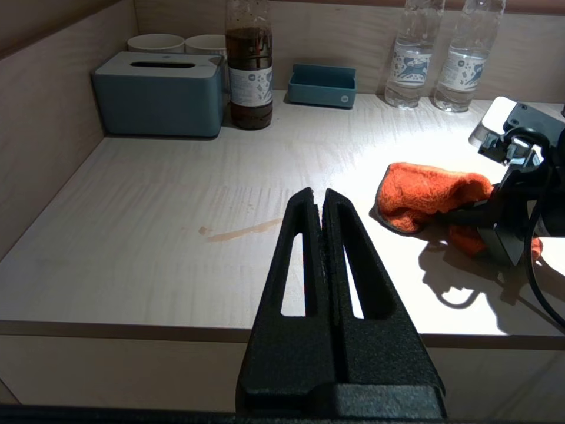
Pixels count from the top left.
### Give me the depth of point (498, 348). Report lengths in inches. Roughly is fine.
13 inches

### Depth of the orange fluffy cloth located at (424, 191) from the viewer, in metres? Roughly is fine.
0.40 metres

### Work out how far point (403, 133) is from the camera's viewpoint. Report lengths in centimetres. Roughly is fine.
60 centimetres

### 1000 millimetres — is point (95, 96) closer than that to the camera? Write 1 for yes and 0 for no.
1

